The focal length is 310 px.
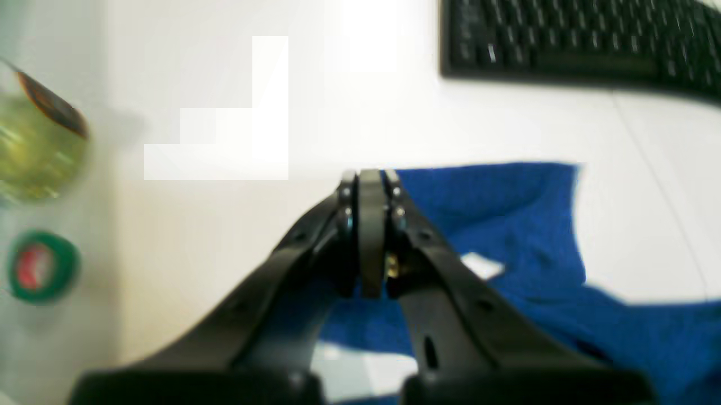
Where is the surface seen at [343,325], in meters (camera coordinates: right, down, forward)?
(-0.017, 0.085, 0.218)

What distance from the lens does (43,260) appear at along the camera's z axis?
0.235 meters

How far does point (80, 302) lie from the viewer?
9.07 inches

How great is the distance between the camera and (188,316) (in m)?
0.221

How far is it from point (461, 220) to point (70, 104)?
1.236 ft

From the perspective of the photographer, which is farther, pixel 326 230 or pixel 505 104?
pixel 505 104

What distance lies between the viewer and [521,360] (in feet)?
0.167

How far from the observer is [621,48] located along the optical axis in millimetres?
274

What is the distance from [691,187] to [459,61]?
21.8 cm

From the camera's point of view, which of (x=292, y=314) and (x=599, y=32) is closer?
(x=292, y=314)

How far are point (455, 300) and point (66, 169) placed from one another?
0.335 meters

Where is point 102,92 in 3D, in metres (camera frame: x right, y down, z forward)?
(-0.253, -0.109, 0.289)

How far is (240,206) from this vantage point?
24.5 centimetres

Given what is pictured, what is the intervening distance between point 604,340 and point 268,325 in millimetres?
260

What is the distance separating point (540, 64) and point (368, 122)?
161 millimetres

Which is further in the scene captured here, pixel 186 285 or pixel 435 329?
pixel 186 285

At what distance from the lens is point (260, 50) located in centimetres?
29.3

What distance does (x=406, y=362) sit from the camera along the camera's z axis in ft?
0.684

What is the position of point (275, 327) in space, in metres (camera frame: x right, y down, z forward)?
(-0.019, 0.026, 0.064)

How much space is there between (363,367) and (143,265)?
0.605 ft

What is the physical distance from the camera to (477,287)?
68 millimetres
